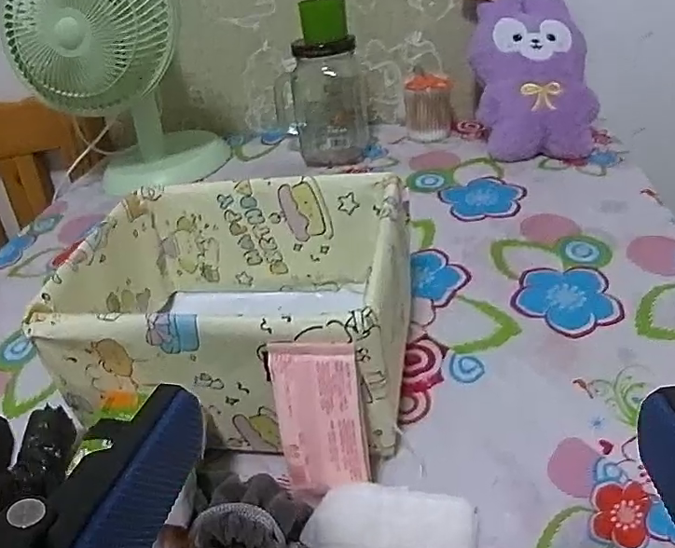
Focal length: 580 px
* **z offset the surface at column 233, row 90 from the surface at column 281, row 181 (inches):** 15.1
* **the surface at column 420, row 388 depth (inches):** 13.4
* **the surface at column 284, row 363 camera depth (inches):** 10.0
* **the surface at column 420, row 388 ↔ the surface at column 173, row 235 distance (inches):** 8.2
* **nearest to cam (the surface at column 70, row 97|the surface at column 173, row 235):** surface at column 173, row 235
